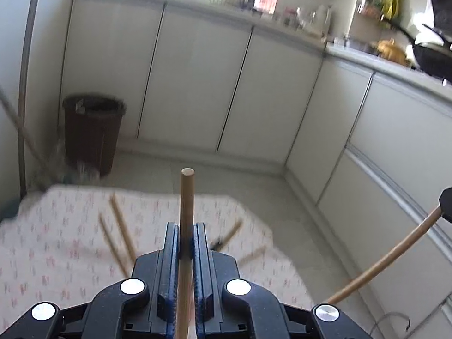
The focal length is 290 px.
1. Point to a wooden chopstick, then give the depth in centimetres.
(185, 194), 12.9 centimeters
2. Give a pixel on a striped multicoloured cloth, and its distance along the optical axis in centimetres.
I don't see a striped multicoloured cloth.
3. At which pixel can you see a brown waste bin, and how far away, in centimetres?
(92, 132), 101.8 centimeters
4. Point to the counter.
(415, 77)
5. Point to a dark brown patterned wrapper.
I can't spot any dark brown patterned wrapper.
